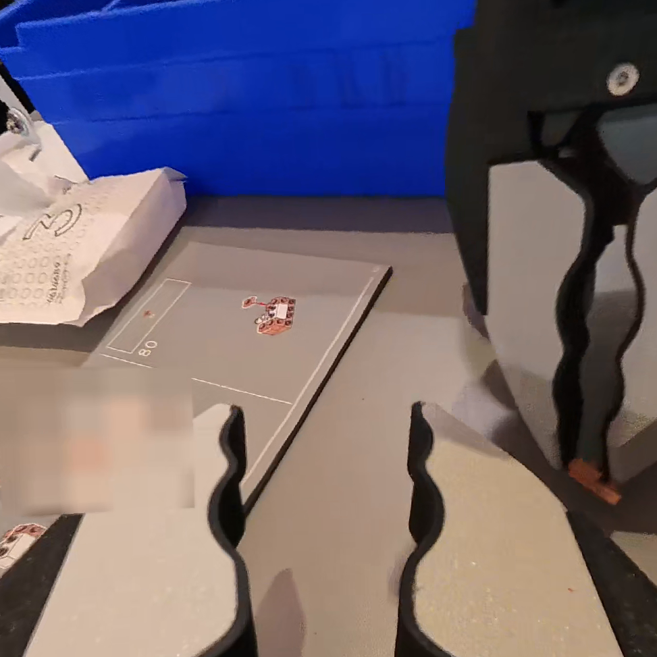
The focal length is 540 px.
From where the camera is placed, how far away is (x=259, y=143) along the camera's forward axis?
0.336 m

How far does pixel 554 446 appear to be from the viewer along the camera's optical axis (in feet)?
0.538

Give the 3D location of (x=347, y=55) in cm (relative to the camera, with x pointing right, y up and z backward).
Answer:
(0.9, 11.6, -28.2)

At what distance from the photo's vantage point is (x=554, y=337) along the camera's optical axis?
15.6 cm

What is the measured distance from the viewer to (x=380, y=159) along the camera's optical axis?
0.316 m

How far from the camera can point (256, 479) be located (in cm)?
19.9

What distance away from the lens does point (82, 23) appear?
12.48 inches

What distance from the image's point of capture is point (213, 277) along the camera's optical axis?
0.309 m

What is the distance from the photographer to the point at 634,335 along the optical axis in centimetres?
14.4

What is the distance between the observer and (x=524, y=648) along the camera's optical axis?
6.1cm
